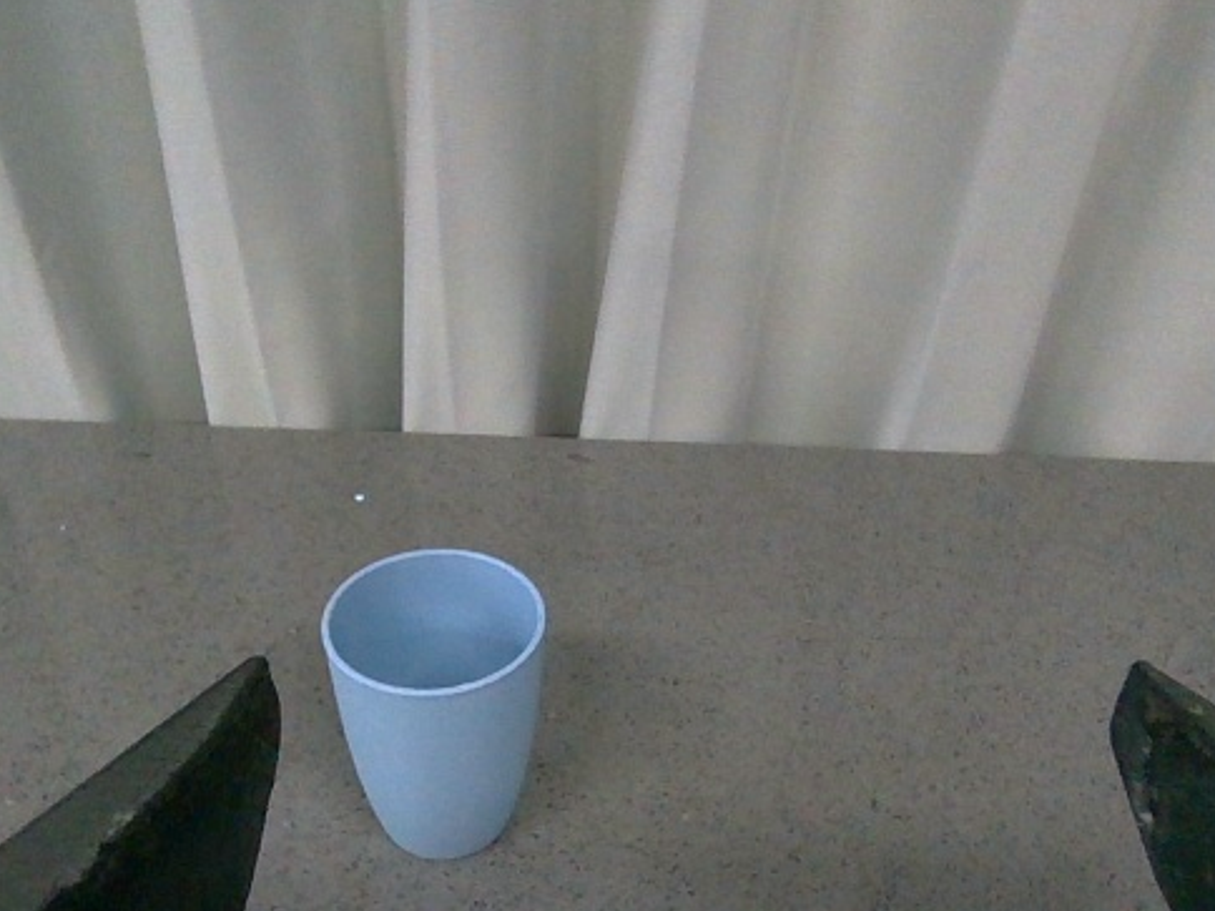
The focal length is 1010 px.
Longest visible extent of the cup? Use centimetres. Number only. -> 11.7
What width must the gripper clear to close on the cup? Use centimetres. Number only. -> 7.1
Depth reading at the cup? Use centimetres. Number only. -> 32.6
